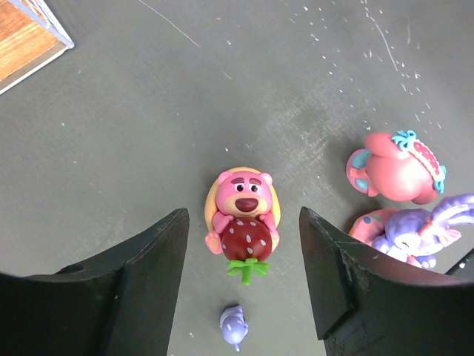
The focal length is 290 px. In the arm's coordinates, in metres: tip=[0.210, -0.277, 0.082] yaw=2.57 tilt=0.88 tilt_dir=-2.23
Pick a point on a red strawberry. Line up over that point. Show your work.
Red strawberry: pixel (246, 237)
Spot straight below the gripper: (238, 209)
Gap right in the image ≈ 0.003 m
Gap up in the image ≈ -0.014 m
Image right, in the arm's axes = (cos(yaw), sin(yaw)) = (cos(2.57), sin(2.57)) = (-0.841, 0.541)
Image up, in the arm's axes = (-sin(yaw), cos(yaw)) = (-0.541, -0.841)
Move = gap right × image right + gap up × image up = 0.003 × (-0.841, 0.541) + (-0.014) × (-0.541, -0.841) = (0.005, 0.013) m
Target = tip + move = (0.210, -0.277) + (0.005, 0.013) = (0.215, -0.264) m
Distance to move = √(0.005² + 0.013²) = 0.014 m
Lined up to begin with (within 0.02 m)? 0.014 < 0.02, so yes
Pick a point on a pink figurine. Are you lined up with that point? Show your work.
Pink figurine: pixel (395, 167)
Spot straight below the gripper: (238, 209)
Gap right in the image ≈ 0.095 m
Gap up in the image ≈ 0.026 m
Image right, in the arm's axes = (cos(yaw), sin(yaw)) = (cos(2.57), sin(2.57)) = (-0.841, 0.541)
Image up, in the arm's axes = (-sin(yaw), cos(yaw)) = (-0.541, -0.841)
Move = gap right × image right + gap up × image up = 0.095 × (-0.841, 0.541) + 0.026 × (-0.541, -0.841) = (-0.094, 0.030) m
Target = tip + move = (0.210, -0.277) + (-0.094, 0.030) = (0.116, -0.247) m
Distance to move = √((-0.094)² + 0.030²) = 0.099 m
Lined up (within 0.02 m)? 0.099 ≥ 0.02, so no
